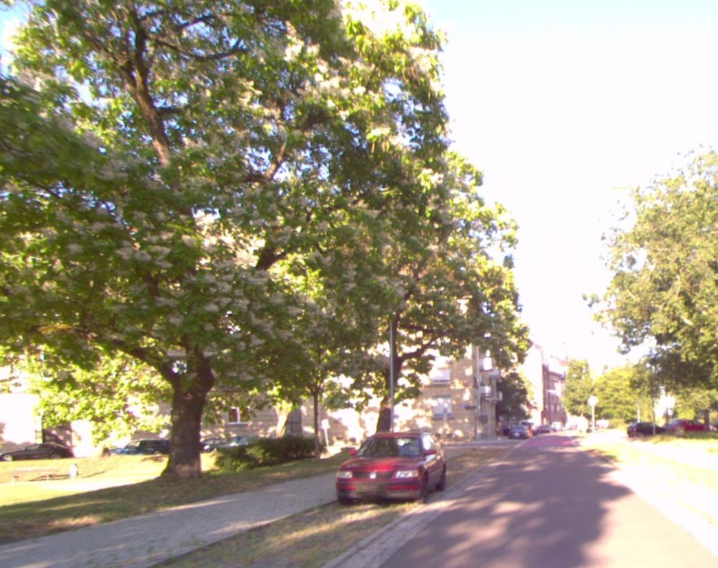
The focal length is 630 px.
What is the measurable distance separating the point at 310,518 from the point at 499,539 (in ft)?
14.5

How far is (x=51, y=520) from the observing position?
37.7 ft

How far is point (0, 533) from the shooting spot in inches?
416

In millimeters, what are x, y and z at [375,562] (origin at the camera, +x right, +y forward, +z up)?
(157, 7530, -3385)

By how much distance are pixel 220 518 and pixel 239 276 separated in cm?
516

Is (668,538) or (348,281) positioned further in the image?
(348,281)

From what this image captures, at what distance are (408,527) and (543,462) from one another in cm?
1541

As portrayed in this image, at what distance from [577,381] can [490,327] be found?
4462 centimetres

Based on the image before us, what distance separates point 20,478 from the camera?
40.8 metres

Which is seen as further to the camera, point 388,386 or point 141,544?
point 388,386

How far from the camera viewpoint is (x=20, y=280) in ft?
53.4

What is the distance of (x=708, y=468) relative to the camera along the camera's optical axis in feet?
49.6

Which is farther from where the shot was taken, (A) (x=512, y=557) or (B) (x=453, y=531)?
(B) (x=453, y=531)

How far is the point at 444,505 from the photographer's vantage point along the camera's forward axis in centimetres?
1269

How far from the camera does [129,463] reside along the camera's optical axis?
42.8 metres

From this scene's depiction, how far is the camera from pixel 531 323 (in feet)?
120

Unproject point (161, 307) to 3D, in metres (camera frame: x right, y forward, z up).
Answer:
(-3.56, 13.91, -0.57)

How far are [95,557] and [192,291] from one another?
7.87 metres

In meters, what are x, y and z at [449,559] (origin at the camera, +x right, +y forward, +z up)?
(1.04, 7.26, -3.31)

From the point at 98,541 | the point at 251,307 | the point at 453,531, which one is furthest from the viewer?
the point at 251,307

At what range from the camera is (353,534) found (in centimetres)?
961

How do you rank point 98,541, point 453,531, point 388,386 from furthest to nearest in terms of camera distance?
1. point 388,386
2. point 98,541
3. point 453,531

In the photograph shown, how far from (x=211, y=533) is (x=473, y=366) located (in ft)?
169
